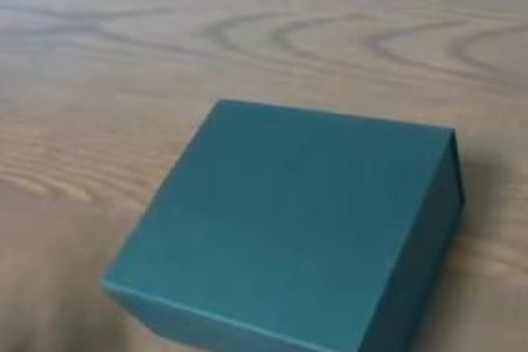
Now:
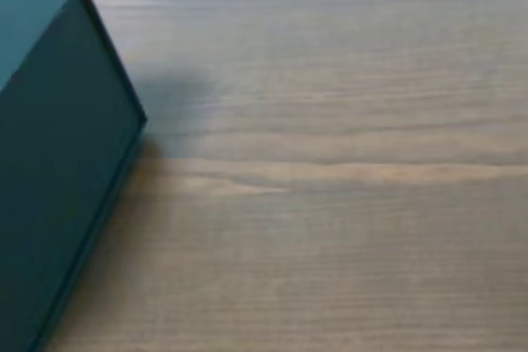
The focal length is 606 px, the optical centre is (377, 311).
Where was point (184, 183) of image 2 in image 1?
[490, 266]
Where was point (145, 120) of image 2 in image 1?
[464, 202]
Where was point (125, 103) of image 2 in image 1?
[458, 199]
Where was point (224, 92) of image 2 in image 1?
[523, 181]
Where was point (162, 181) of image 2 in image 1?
[474, 260]
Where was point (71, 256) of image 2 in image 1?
[419, 321]
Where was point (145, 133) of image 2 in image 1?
[463, 214]
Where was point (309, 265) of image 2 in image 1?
out of view
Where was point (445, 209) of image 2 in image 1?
out of view
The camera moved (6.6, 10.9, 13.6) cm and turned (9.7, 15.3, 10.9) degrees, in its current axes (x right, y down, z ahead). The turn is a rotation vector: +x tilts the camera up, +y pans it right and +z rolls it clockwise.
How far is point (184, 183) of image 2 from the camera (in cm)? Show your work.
Match in image 1: (490, 266)
Lens distortion: small
Without the rotation = (490, 266) rotated by (-9.7, -15.3, -10.9) degrees = (327, 364)
Shift in y = 364 - 183 = 181 px
Pixels from centre = 364 - 311 = 53 px
Depth = (focal length × move down - pixels from centre × move ahead) / shift = (606 × 10.9 - 53 × 13.6) / 181 = (6605.4 - 720.8) / 181 = 5884.6 / 181 = 32.5 cm
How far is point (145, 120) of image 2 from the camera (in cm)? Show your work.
Match in image 1: (464, 202)
Lens distortion: small
Without the rotation = (464, 202) rotated by (-9.7, -15.3, -10.9) degrees = (290, 307)
Shift in y = 307 - 120 = 187 px
Pixels from centre = 307 - 311 = -4 px
Depth = (focal length × move down - pixels from centre × move ahead) / shift = (606 × 10.9 - (-4) × 13.6) / 187 = (6605.4 - (-54.4)) / 187 = 6659.8 / 187 = 35.6 cm
